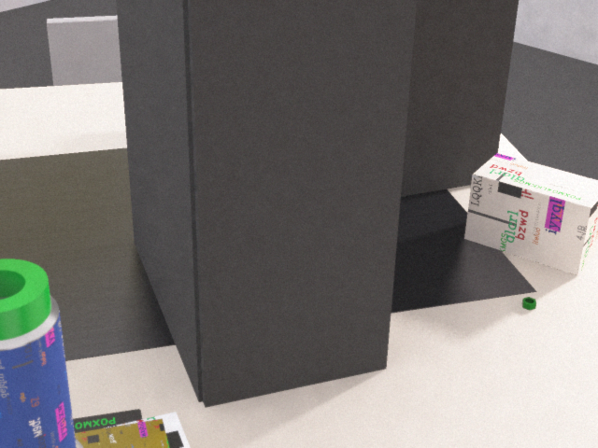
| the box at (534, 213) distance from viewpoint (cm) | 100.5 |
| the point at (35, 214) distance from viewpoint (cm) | 109.8 |
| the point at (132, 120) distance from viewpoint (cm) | 93.2 |
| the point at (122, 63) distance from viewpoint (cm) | 93.2 |
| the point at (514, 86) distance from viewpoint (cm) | 396.0 |
